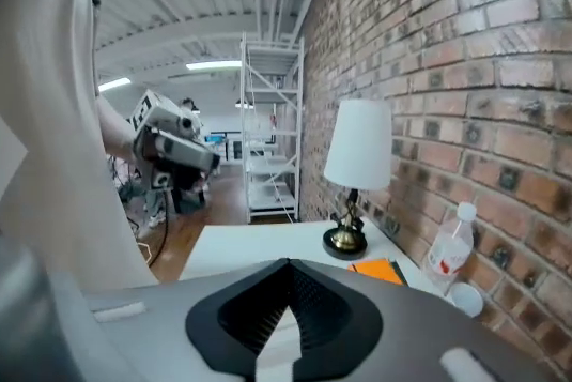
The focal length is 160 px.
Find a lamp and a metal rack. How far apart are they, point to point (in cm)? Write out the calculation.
Lamp: pixel (359, 156), depth ≈ 30.3 cm
Metal rack: pixel (271, 58), depth ≈ 151.1 cm
Difference across the image ≈ 137.4 cm
Depth difference = 151.1 - 30.3 = 120.8 cm
Straight-line distance = sqrt(difference across the image^2 + depth difference^2) = sqrt(137.4^2 + 120.8^2) = 183.0 cm
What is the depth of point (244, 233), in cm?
49.5
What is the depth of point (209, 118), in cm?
374.5
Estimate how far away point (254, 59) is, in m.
1.513
